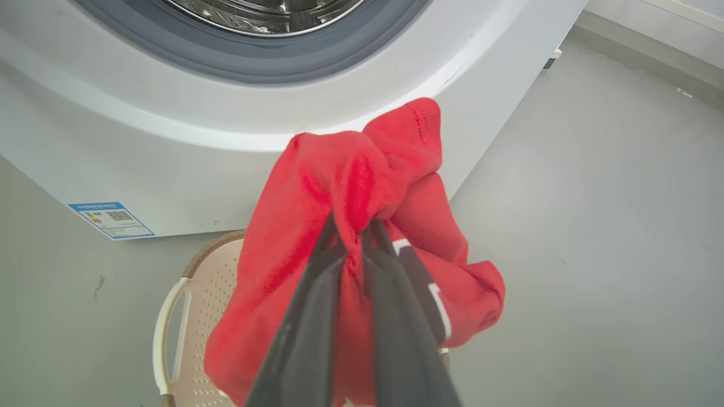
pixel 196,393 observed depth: 30.5 centimeters
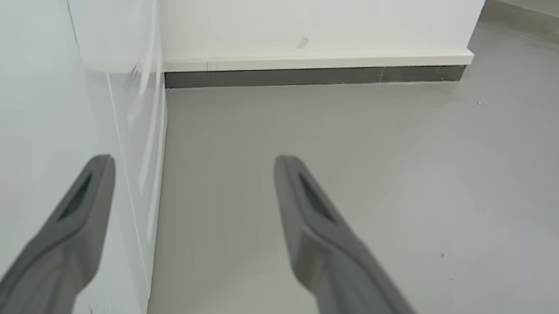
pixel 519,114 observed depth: 96.1 centimeters
